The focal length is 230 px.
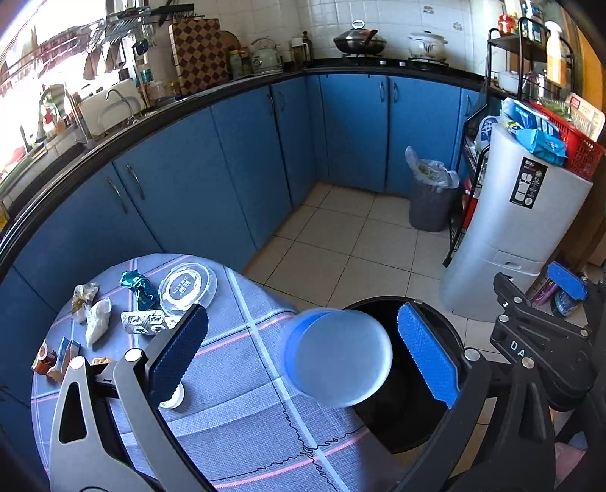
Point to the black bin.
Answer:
[436, 322]

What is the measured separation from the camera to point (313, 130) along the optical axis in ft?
4.256

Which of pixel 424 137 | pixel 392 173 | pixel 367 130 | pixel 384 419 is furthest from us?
pixel 392 173

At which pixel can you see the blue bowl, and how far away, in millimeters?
(337,358), 141 millimeters

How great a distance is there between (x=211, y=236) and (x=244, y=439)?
0.754m

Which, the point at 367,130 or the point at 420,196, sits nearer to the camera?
the point at 420,196

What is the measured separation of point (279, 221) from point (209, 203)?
517mm

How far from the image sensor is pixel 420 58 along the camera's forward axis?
88.9 centimetres

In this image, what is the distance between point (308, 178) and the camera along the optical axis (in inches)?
55.25

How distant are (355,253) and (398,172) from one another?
566 mm

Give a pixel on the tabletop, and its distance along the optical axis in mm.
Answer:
[235, 413], 171 mm

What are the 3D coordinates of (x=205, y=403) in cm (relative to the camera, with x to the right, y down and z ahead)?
(-9.7, 16.0, 17.8)

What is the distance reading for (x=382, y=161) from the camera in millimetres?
1232

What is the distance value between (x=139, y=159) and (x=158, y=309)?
0.445m

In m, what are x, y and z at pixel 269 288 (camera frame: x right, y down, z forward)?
(-0.143, 0.200, 1.009)

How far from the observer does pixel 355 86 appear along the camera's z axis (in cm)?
99.0

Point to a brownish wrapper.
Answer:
[85,295]

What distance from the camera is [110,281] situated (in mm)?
307

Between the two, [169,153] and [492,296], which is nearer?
[169,153]

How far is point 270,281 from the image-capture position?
103.4cm

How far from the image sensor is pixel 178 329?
0.083 meters
